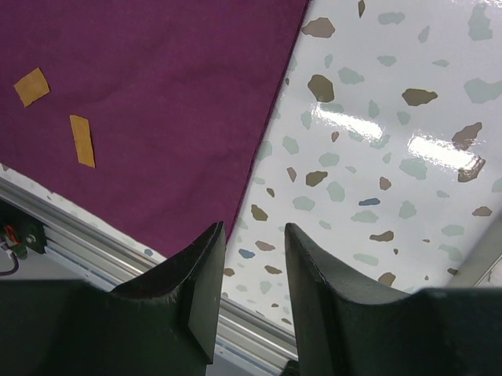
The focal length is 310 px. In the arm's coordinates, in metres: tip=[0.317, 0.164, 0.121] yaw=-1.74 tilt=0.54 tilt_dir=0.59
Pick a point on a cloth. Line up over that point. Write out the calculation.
Cloth: at (173, 80)
Spot straight below the gripper: (310, 152)
Gap right in the image: about -0.117 m
Gap up in the image: about 0.049 m
Image right, in the arm's axes = (cos(yaw), sin(yaw)) = (cos(-1.74), sin(-1.74)) = (-0.168, -0.986)
Image up, in the arm's axes = (-sin(yaw), cos(yaw)) = (0.986, -0.168)
Move = gap right * image right + gap up * image up = -0.117 * (-0.168, -0.986) + 0.049 * (0.986, -0.168) = (0.068, 0.107) m
Goal = tip + move = (0.317, 0.164) + (0.068, 0.107) = (0.385, 0.271) m
Length of the move = sqrt(0.068^2 + 0.107^2) = 0.127 m
Already lined up (within 0.02 m)? 0.127 >= 0.02, so no
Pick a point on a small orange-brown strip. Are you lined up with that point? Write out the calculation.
Small orange-brown strip: at (81, 128)
Spot straight below the gripper: (310, 152)
Gap right in the image: about -0.246 m
Gap up in the image: about -0.007 m (measured parallel to the ground, though from here the point appears above the landing spot)
Image right, in the arm's axes = (cos(yaw), sin(yaw)) = (cos(-1.74), sin(-1.74)) = (-0.168, -0.986)
Image up, in the arm's axes = (-sin(yaw), cos(yaw)) = (0.986, -0.168)
Move = gap right * image right + gap up * image up = -0.246 * (-0.168, -0.986) + (-0.007) * (0.986, -0.168) = (0.034, 0.244) m
Goal = tip + move = (0.317, 0.164) + (0.034, 0.244) = (0.351, 0.408) m
Length of the move = sqrt(0.034^2 + 0.244^2) = 0.246 m
Lined up (within 0.02 m)? 0.246 >= 0.02, so no
